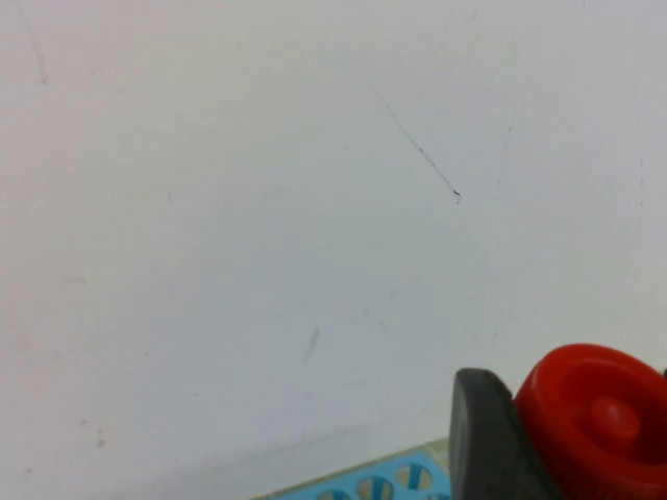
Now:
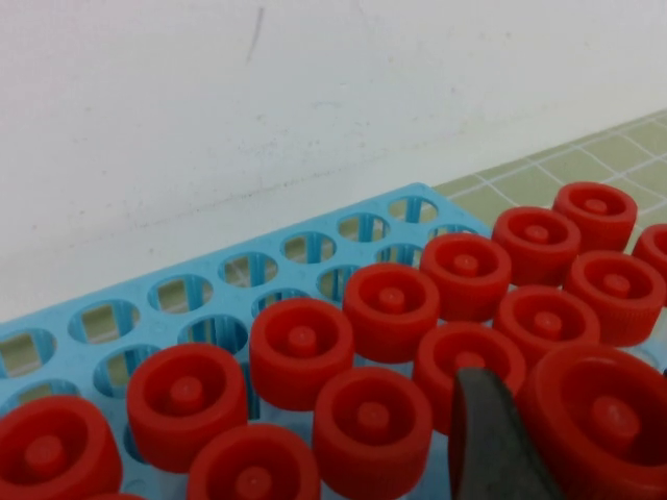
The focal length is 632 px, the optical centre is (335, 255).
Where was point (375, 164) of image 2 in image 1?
[391, 425]
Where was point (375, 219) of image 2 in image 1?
[385, 483]
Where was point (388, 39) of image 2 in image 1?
[404, 343]
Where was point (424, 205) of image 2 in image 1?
[422, 473]
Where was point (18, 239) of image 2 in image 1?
[132, 478]
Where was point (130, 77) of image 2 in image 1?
[227, 374]
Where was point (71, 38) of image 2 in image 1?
[195, 353]
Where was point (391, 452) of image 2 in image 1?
out of view
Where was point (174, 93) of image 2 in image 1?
[253, 382]
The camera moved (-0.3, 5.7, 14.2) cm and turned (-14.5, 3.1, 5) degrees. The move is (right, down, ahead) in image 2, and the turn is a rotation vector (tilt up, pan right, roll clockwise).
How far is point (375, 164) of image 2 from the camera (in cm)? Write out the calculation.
Match in image 1: (391, 425)
Lens distortion: small
Corrected for the turn = (391, 425) rotated by (14.5, -3.1, -5) degrees = (362, 257)
Shift in y = 257 − 164 = 93 px
Pixels from centre = 257 − 255 = 2 px
Depth = (focal length × move down − pixels from centre × move ahead) / shift = (632 × 5.7 − 2 × 14.2) / 93 = (3602.4 − 28.4) / 93 = 3574 / 93 = 38.4 cm
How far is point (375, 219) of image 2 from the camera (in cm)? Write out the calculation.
Match in image 1: (385, 483)
Lens distortion: small
Corrected for the turn = (385, 483) rotated by (14.5, -3.1, -5) degrees = (361, 310)
Shift in y = 310 − 219 = 91 px
Pixels from centre = 310 − 255 = 55 px
Depth = (focal length × move down − pixels from centre × move ahead) / shift = (632 × 5.7 − 55 × 14.2) / 91 = (3602.4 − 781) / 91 = 2821.4 / 91 = 31.0 cm
